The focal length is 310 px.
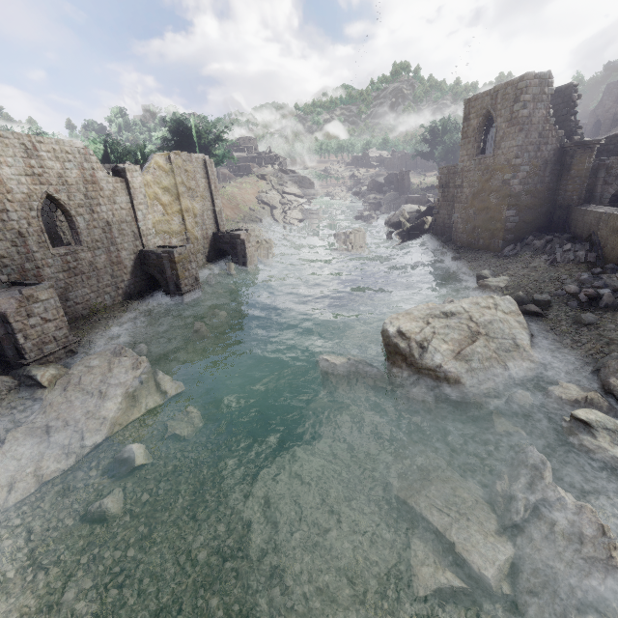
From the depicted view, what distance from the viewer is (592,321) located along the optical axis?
44.2 feet

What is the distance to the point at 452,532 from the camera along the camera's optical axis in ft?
26.0

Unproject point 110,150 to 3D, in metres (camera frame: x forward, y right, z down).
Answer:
(38.41, -24.66, -19.74)

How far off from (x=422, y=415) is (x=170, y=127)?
2050 inches

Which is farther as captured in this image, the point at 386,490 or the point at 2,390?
the point at 2,390

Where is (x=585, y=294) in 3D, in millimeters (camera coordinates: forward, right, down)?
(14641, 13108, -663)

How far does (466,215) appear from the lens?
2619 centimetres

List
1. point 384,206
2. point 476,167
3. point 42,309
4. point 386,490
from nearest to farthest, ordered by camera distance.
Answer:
point 386,490 < point 42,309 < point 476,167 < point 384,206

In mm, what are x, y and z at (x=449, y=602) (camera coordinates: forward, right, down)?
(6988, 3177, 6628)

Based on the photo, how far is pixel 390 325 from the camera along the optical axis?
495 inches

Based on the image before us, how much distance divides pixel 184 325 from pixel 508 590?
1819 cm

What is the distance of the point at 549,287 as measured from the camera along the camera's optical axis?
55.3 feet

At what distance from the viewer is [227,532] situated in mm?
8742

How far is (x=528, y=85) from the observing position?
1952 cm

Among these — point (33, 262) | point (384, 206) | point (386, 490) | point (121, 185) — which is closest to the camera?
point (386, 490)

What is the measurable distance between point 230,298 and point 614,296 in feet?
72.8

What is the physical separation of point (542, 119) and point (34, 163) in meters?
30.4

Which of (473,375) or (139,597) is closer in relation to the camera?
(139,597)

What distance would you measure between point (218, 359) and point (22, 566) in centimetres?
974

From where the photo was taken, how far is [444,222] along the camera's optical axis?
31375 mm

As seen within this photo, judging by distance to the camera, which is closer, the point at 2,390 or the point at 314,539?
the point at 314,539

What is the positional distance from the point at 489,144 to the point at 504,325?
2047 inches

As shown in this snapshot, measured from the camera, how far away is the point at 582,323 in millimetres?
13602
